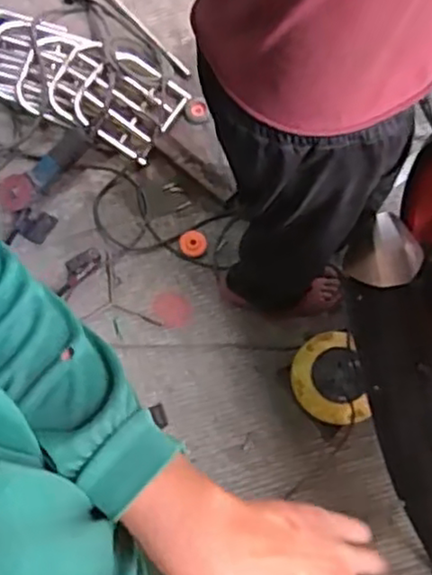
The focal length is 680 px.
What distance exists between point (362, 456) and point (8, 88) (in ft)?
4.189

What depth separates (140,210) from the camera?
1.740m

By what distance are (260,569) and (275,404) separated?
3.897ft

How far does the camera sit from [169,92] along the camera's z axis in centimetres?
179.5

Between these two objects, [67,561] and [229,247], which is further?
[229,247]

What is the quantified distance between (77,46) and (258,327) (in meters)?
0.885

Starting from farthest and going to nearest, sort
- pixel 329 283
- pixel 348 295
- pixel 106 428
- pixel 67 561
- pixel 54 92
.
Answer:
1. pixel 54 92
2. pixel 329 283
3. pixel 348 295
4. pixel 106 428
5. pixel 67 561

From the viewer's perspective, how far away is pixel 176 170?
5.650ft

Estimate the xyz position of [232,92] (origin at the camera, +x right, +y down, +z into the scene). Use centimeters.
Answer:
(1.8, -22.0, 78.5)

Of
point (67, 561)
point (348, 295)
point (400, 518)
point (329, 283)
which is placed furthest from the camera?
point (329, 283)

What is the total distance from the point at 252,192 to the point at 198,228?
72.8 centimetres

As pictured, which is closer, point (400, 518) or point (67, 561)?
point (67, 561)

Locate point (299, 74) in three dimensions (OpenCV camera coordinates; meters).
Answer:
(0.082, -0.211, 0.694)

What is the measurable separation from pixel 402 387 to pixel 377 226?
27.2 centimetres

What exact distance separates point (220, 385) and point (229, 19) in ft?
3.201

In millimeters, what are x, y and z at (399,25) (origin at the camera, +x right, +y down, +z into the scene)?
(164, -235, 637)

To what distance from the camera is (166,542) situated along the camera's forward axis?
0.364 metres

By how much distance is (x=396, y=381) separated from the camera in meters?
1.167

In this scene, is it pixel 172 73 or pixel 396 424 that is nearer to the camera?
pixel 396 424

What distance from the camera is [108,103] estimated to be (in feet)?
5.756

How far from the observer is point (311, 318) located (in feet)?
5.198

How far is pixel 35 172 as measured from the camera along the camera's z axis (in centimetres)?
173.1

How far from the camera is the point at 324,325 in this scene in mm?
1567
